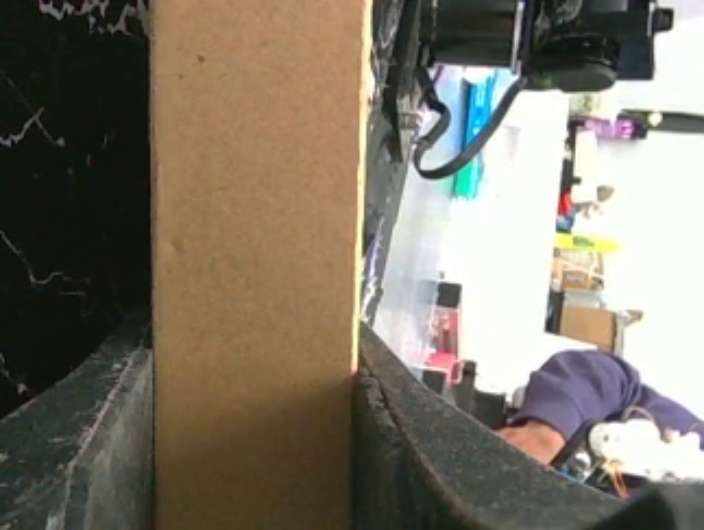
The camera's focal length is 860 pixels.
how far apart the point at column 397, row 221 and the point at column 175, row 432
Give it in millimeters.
Somewhere around 494 mm.
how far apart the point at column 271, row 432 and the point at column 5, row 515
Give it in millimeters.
Somewhere around 59 mm.
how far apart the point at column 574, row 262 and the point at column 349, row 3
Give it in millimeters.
Somewhere around 2954 mm.
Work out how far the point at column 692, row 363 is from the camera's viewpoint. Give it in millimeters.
Roughly 2910 mm from the viewpoint.
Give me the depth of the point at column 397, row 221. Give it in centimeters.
That's 60.5 cm.
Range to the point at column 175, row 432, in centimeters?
Close to 11.7 cm.
